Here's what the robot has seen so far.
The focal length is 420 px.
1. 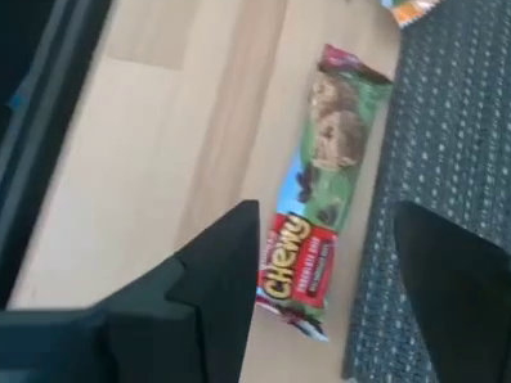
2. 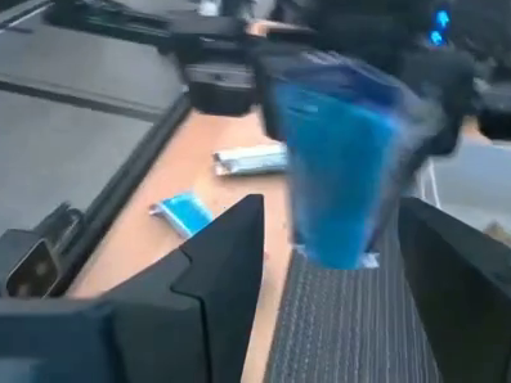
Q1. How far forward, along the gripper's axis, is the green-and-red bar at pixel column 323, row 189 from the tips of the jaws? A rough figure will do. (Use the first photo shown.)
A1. 6 centimetres

